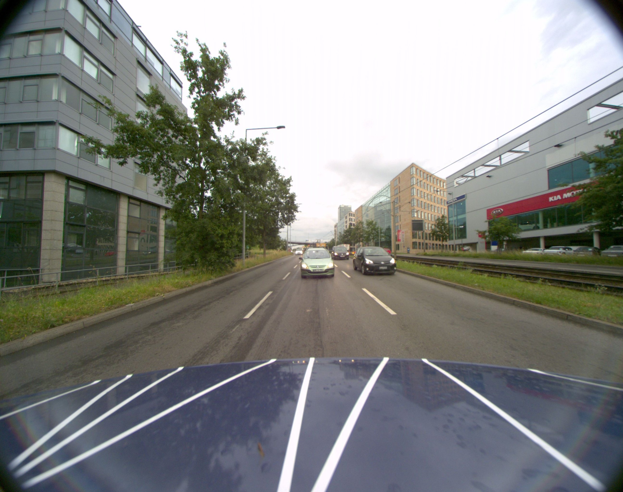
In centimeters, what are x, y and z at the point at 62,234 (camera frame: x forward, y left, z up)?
(1558, 1780, 97)

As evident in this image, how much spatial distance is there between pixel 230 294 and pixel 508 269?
17.5m

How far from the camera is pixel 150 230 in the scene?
23.7 m

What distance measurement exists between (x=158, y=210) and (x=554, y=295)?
3108 cm

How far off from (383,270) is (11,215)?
25.3 meters

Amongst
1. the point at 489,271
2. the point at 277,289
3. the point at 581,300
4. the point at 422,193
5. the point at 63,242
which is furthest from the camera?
the point at 422,193

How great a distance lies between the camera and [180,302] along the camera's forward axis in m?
7.11

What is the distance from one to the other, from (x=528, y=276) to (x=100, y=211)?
98.9 ft

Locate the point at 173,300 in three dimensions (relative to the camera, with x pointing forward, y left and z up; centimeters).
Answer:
(740, 470, -175)

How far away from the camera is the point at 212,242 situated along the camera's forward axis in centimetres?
1133

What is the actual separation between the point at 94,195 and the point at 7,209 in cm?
467

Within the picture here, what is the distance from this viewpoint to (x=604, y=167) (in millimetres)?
17337

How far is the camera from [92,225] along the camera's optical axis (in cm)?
1784

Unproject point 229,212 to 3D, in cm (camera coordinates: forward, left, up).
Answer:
(1466, 556, 241)

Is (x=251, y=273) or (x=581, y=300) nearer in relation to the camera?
(x=581, y=300)

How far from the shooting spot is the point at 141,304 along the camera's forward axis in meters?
6.41

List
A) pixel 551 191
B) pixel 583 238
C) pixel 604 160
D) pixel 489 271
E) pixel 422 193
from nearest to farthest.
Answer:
pixel 489 271, pixel 604 160, pixel 551 191, pixel 583 238, pixel 422 193

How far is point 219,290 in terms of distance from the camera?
9058 mm

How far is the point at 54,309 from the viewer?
226 inches

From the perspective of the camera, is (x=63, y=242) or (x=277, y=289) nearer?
(x=277, y=289)

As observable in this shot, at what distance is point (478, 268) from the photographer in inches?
598

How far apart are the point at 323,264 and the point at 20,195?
24.2 meters

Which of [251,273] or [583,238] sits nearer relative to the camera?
[251,273]
